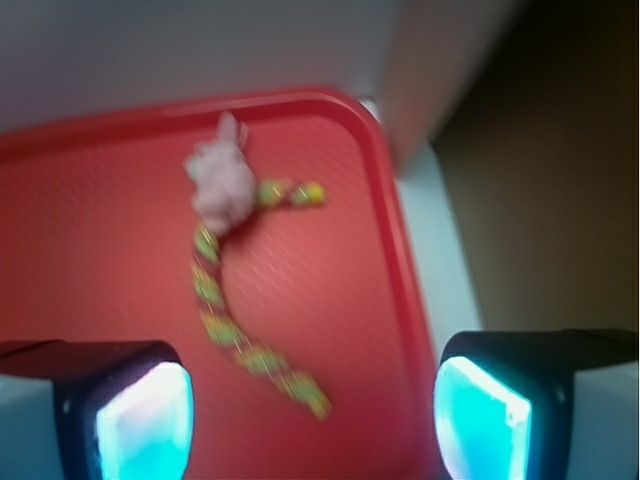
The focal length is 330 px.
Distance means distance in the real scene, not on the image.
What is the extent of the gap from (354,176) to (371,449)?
0.684 feet

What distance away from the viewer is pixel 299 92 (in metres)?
0.273

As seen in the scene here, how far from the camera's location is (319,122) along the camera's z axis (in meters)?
0.281

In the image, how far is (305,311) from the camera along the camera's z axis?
250mm

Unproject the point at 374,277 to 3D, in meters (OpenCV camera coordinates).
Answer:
(0.055, 0.025, 0.256)

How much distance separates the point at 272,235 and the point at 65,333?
0.579ft

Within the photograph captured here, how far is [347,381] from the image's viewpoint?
241mm

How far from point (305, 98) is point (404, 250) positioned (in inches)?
5.82

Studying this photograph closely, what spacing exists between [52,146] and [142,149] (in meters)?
0.080

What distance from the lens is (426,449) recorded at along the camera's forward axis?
8.80 inches

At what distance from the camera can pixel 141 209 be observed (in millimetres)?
262

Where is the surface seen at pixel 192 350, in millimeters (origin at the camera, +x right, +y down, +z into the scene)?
(-82, 78, 241)

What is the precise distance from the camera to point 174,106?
0.269 metres

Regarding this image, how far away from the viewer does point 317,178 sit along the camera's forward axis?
271 millimetres
